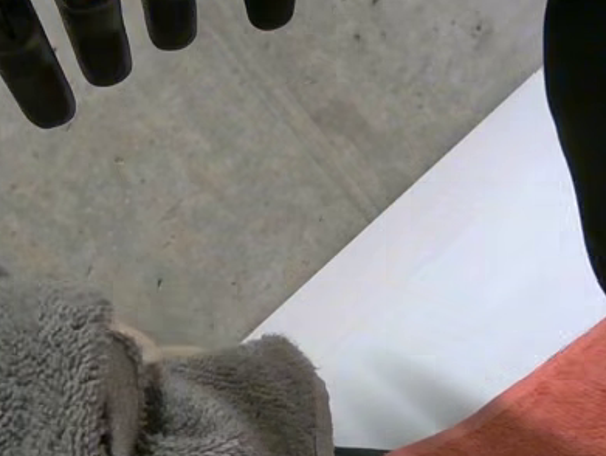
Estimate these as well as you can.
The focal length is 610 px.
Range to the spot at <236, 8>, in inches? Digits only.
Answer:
23.1
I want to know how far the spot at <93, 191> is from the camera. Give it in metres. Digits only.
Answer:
0.564
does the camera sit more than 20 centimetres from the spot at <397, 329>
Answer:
yes
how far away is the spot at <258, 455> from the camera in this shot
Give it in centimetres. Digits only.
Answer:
19.2
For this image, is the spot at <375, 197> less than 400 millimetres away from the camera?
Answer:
no
